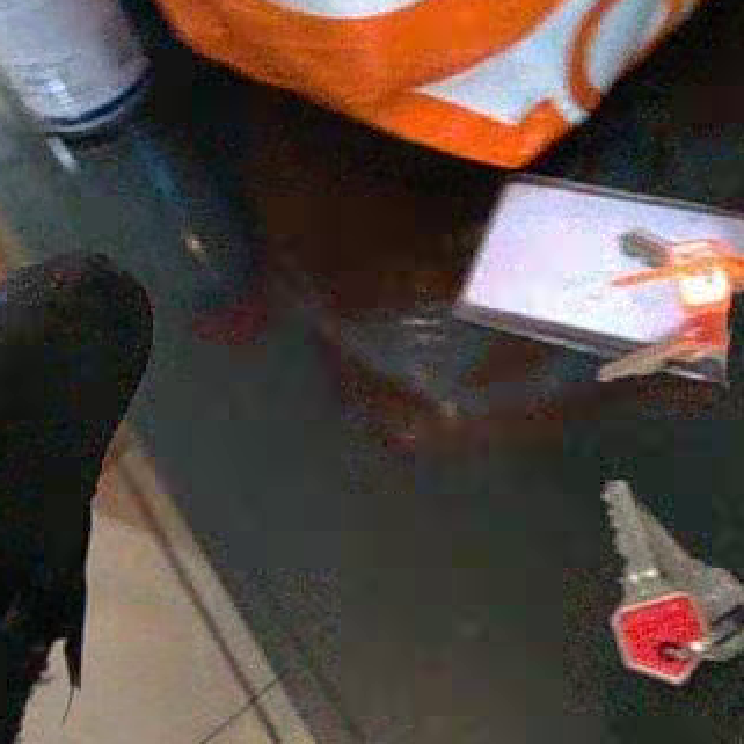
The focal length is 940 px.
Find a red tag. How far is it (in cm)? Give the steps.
Pixel: (657, 626)
Opposite edges: (621, 653), (704, 631)
Span in the image = √((704 − 621)² + (653 − 631)²) = 86 px
Actual span ≈ 2.2 cm
Depth = focal length × actual span / span in the image = 940 × 2.2 / 86 = 24.0 cm
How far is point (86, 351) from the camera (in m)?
0.086
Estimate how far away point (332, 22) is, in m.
0.288
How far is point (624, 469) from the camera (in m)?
0.276
